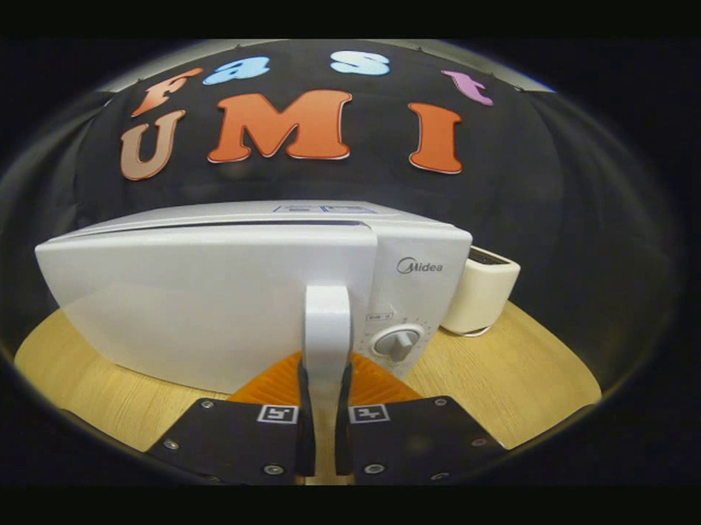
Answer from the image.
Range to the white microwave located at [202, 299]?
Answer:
Maybe 14.8 centimetres.
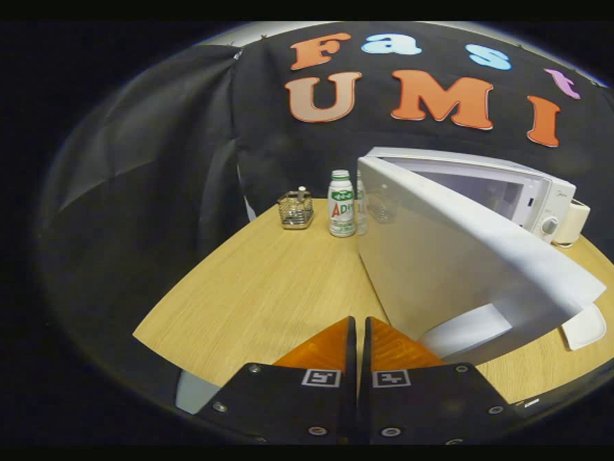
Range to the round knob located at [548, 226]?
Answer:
Maybe 24.3 centimetres.
